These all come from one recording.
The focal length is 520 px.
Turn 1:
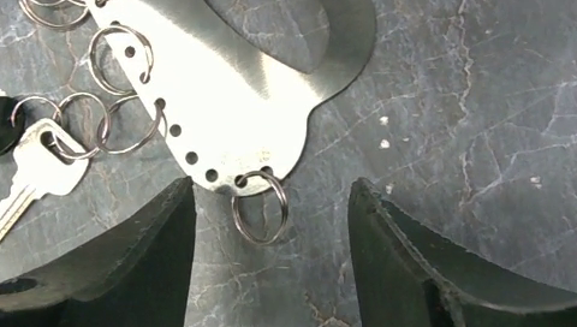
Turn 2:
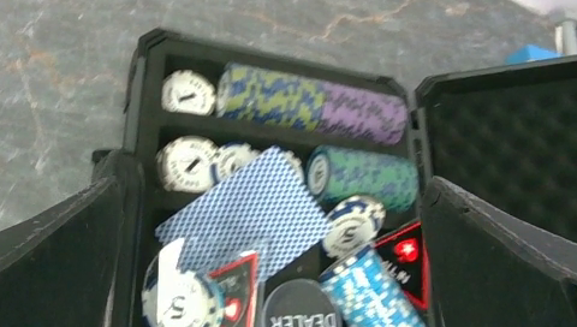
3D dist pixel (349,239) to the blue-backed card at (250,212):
7 cm.
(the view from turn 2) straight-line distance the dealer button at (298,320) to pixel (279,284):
2 cm.
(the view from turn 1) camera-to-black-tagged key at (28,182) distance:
18 cm.
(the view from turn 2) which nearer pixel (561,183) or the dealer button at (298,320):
The dealer button at (298,320).
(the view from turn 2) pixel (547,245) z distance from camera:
10 cm.
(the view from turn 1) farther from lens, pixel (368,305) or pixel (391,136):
Pixel (391,136).
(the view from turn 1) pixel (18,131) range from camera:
17 cm.
